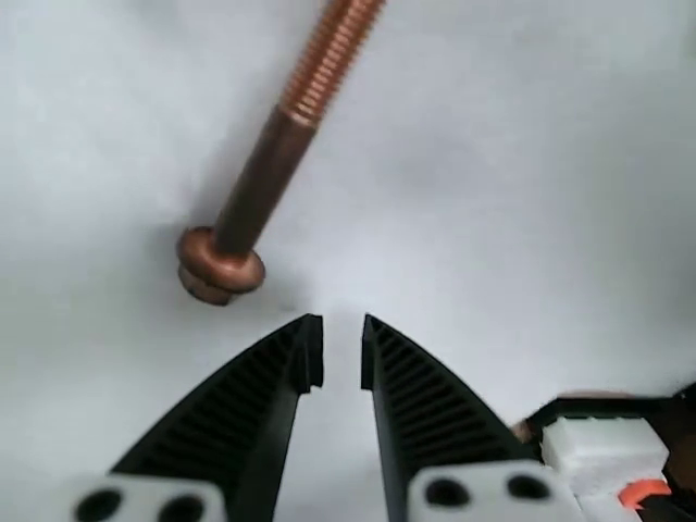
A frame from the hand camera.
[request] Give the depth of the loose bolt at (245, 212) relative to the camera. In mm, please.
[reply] About 121 mm.
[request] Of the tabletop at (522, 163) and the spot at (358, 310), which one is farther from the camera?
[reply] The farther one is the spot at (358, 310).
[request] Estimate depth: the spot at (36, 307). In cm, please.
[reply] The camera is 13.2 cm from the spot at (36, 307).
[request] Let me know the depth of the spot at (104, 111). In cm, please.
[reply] I'd estimate 10.6 cm.
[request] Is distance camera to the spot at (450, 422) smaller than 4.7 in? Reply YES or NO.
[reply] YES
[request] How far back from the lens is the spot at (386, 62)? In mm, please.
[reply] Maybe 110 mm.
